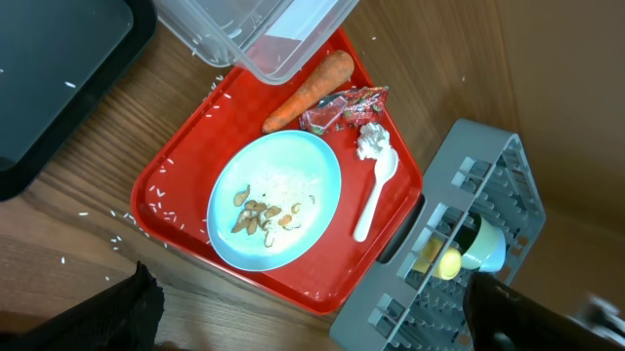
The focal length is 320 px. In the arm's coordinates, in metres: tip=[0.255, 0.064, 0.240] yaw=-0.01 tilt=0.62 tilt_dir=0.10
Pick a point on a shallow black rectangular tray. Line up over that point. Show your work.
Shallow black rectangular tray: pixel (49, 88)
Spot straight below the gripper: (151, 123)
Gap right in the image ≈ -0.066 m
Gap up in the image ≈ 0.036 m
Image right, in the arm's axes = (cos(yaw), sin(yaw)) = (cos(-0.01), sin(-0.01)) = (1.000, -0.010)
Image up, in the arm's axes = (-sin(yaw), cos(yaw)) = (0.010, 1.000)
Move = gap right × image right + gap up × image up = -0.066 × (1.000, -0.010) + 0.036 × (0.010, 1.000) = (-0.066, 0.037) m
Target = tip + move = (0.255, 0.064) + (-0.066, 0.037) = (0.189, 0.101) m
Length of the move = √((-0.066)² + 0.037²) = 0.076 m
Lined up before moving (within 0.02 m)? 0.076 ≥ 0.02, so no
